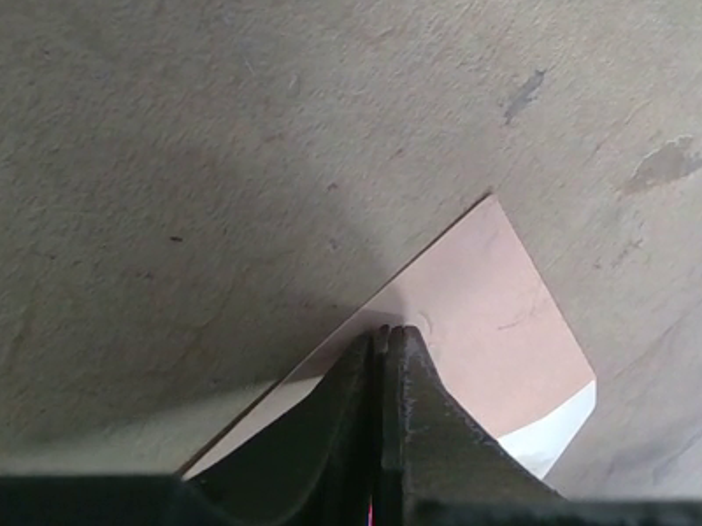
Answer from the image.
Q1. Give me the depth of the surface at <2, 493>.
A) 72 mm B) 18 mm C) 36 mm D) 142 mm
A1. C

Q2. Please identify which of the surface at <69, 395> and the surface at <551, 509> is nearest the camera.
A) the surface at <69, 395> B) the surface at <551, 509>
A2. B

Q3. Say whether the surface at <483, 46> is located less than 300 mm from the camera that shot this.
A) Yes B) No
A3. A

Q4. In this image, is the surface at <374, 142> over 210 mm away from the camera?
A) No B) Yes
A4. A

Q5. distance camera the surface at <74, 393>
A) 117 mm B) 214 mm C) 64 mm
A5. A

Q6. The surface at <483, 183> closer than 80 mm to the lens?
A) No B) Yes
A6. A

